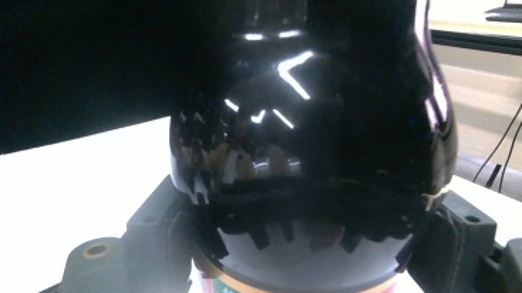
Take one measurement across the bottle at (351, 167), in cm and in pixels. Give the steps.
Real span ≈ 6.1 cm
Endpoints: (172, 167), (453, 167)
Apparent span = 453 − 172 = 281 px
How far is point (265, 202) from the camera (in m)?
0.058
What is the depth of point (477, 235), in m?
0.072
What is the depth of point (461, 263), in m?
0.074
